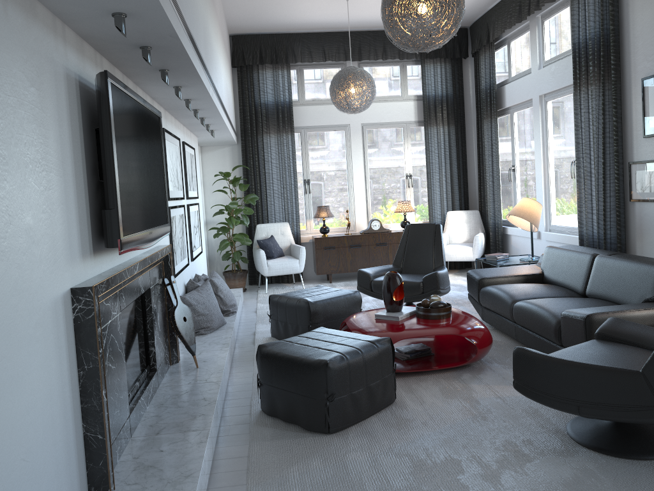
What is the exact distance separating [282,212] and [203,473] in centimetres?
539

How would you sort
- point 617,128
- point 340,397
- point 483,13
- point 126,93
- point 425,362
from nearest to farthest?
point 126,93 < point 340,397 < point 425,362 < point 617,128 < point 483,13

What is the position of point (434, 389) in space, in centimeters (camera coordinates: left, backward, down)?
(-63, -331, 97)

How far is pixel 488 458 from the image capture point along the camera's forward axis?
245cm

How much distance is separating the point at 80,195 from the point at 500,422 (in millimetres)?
2199

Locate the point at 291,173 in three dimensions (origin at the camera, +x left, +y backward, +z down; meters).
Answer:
(0.47, -7.56, -0.66)

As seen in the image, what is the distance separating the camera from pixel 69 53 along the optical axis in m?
2.16

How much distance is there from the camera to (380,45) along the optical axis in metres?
7.54

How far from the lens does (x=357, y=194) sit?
7.78 metres

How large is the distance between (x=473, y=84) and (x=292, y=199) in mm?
2990

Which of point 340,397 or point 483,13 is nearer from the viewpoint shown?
point 340,397

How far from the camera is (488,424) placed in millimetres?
2790

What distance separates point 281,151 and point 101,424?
5.70 meters

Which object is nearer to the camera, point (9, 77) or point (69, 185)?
point (9, 77)

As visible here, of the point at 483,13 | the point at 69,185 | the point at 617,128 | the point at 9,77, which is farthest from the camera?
the point at 483,13

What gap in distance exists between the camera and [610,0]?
4680mm

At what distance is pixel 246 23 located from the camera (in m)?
6.97

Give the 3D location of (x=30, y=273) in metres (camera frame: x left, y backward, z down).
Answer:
(0.88, -1.67, 0.15)

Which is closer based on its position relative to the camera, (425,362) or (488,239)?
(425,362)

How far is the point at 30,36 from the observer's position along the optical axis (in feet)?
5.88

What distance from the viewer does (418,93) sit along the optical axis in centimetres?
782

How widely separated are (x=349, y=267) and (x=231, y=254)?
162 centimetres

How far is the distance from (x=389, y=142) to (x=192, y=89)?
4605mm
